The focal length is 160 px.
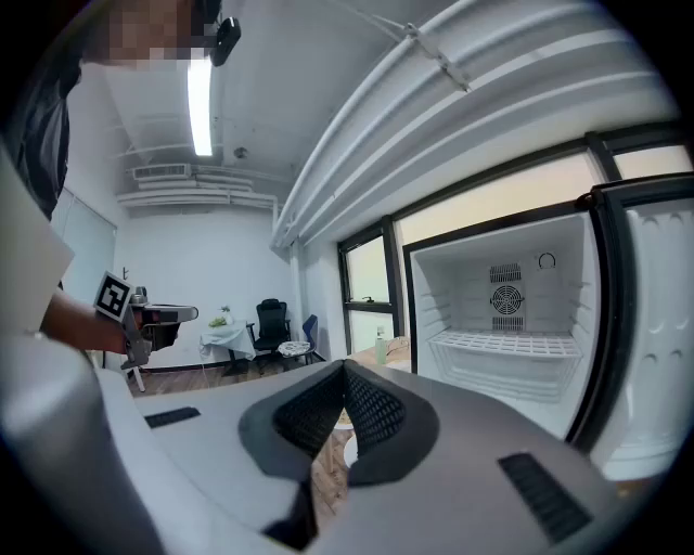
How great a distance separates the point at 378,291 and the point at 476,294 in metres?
1.290

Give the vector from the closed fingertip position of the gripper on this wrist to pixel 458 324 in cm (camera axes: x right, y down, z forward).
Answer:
(37.3, 9.3, 36.7)

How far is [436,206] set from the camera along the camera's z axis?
3.691 feet

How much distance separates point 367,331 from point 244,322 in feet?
5.882

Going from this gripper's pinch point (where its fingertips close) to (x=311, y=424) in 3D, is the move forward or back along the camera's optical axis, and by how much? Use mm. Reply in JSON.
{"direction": "back", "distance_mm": 36}

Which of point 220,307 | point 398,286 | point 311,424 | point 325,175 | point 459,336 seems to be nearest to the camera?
point 311,424

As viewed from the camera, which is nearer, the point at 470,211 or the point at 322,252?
the point at 470,211

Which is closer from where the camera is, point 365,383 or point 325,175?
point 365,383

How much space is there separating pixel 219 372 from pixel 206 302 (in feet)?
3.418

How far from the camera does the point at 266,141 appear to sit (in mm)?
1580

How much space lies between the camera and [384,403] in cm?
6.9

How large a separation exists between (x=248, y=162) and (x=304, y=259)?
1.733m

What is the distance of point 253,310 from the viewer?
237.2 cm

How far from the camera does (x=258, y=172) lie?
2.090 meters

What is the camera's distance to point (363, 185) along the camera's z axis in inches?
51.96

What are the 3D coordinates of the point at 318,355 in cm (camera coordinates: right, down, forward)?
(-45.0, 114.9, 238.1)

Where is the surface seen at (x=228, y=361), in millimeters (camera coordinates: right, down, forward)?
(-1853, 1261, 2069)

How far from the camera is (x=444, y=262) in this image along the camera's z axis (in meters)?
0.471

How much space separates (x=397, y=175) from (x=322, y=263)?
54.57 inches

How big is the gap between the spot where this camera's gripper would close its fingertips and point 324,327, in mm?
2133

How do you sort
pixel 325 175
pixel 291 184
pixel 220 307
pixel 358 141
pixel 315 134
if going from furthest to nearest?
pixel 291 184 → pixel 220 307 → pixel 315 134 → pixel 325 175 → pixel 358 141

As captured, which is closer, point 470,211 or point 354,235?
point 470,211

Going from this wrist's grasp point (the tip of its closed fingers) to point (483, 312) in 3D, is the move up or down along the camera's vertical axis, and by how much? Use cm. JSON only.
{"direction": "down", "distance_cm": 4.5}

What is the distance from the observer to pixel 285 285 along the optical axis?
2701 millimetres

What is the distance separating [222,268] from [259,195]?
49.63 inches

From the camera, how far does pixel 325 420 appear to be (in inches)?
3.26

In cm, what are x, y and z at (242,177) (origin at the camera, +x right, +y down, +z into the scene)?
(-162.7, -160.2, 203.7)
